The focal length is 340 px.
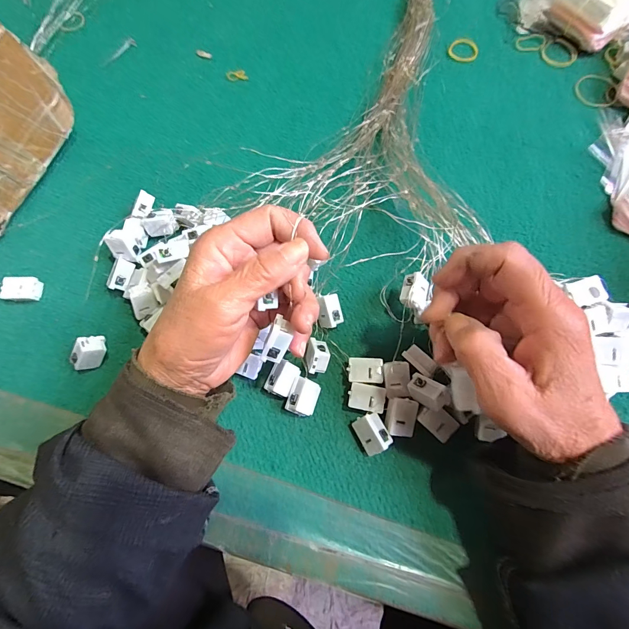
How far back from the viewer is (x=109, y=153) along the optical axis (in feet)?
1.148

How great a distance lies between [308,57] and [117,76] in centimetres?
21.9

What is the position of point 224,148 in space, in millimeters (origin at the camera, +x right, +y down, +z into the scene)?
(-94, -173, 353)

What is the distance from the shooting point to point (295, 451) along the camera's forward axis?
0.258 metres

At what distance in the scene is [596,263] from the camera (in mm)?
309

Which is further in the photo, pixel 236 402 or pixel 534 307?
pixel 236 402

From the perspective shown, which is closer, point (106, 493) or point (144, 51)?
point (106, 493)

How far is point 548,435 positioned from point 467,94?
373 mm

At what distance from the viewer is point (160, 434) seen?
193mm

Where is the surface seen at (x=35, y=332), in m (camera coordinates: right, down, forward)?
(-0.240, 0.015, 0.290)

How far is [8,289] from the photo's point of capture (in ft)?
0.936

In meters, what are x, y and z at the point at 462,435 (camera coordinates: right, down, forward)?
(0.115, 0.094, 0.263)

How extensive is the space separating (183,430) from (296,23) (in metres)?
0.488

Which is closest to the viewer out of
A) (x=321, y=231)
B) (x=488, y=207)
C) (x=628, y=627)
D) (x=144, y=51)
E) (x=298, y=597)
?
(x=628, y=627)

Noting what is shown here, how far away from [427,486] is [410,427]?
1.77 inches

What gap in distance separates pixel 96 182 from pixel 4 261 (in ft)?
0.360

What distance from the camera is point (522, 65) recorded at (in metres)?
0.395

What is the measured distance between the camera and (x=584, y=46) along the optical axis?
0.386m

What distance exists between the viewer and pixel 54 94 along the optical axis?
0.312 meters

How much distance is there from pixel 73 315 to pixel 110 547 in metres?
0.191

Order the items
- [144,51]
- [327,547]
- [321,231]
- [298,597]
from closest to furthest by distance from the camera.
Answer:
[327,547], [321,231], [144,51], [298,597]

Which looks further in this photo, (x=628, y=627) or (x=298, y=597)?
(x=298, y=597)

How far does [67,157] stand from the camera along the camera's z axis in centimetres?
34.5
